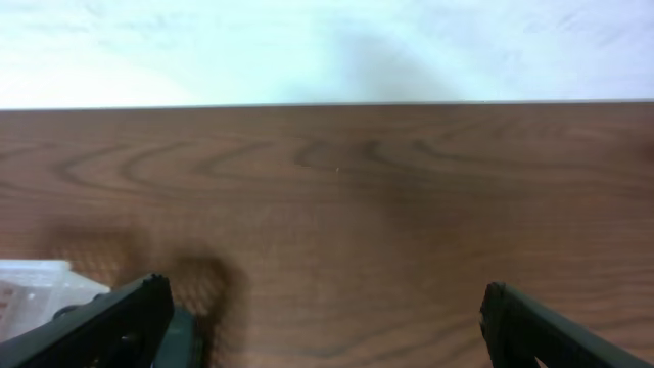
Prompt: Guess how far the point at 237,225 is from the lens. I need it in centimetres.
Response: ~41.7 centimetres

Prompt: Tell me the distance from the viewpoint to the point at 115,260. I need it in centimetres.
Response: ~40.0 centimetres

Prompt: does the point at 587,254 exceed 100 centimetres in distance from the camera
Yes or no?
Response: No

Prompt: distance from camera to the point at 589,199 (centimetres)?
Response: ~42.4 centimetres

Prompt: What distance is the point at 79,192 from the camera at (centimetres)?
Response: ~44.1 centimetres

